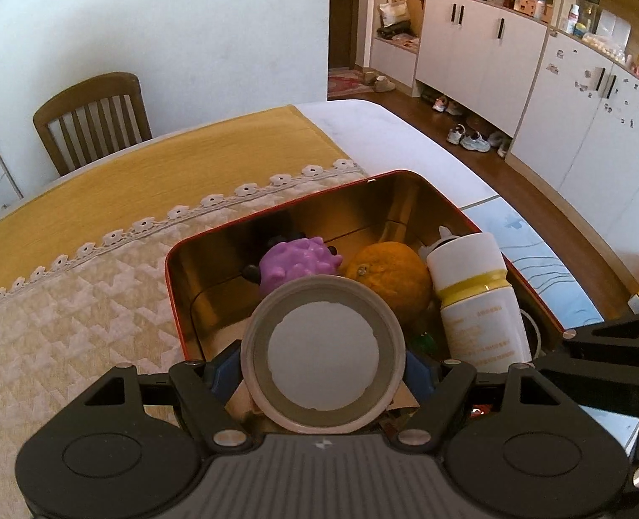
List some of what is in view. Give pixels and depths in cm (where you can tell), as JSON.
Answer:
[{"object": "purple spiky toy", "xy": [297, 262], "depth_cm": 17.3}, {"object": "wooden chair", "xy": [91, 116], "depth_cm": 73.7}, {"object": "red tin box", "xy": [284, 210], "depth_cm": 19.3}, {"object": "yellow band", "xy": [474, 287]}, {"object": "round tape roll", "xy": [324, 353], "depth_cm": 13.3}]

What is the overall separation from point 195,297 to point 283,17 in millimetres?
1066

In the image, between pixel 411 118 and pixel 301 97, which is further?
pixel 411 118

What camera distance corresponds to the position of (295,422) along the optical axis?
0.373 ft

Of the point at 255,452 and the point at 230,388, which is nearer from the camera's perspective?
the point at 255,452

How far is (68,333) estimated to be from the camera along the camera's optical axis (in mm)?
192

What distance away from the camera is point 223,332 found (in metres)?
0.20

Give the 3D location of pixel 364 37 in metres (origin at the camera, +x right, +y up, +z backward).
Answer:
(0.394, 1.999, -2.292)

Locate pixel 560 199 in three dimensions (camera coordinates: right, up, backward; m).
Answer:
(1.386, 0.363, -1.397)

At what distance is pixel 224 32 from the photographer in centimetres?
79.4

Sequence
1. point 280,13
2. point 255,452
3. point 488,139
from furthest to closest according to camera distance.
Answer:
point 488,139, point 280,13, point 255,452

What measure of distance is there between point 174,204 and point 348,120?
0.821 ft

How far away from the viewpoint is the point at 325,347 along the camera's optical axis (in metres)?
0.14

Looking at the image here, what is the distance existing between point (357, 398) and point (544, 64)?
1.92 m

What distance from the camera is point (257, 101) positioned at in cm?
104.4

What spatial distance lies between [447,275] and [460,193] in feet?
0.63

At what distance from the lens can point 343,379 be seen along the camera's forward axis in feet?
0.41

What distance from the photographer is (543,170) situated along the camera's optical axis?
145.0 centimetres
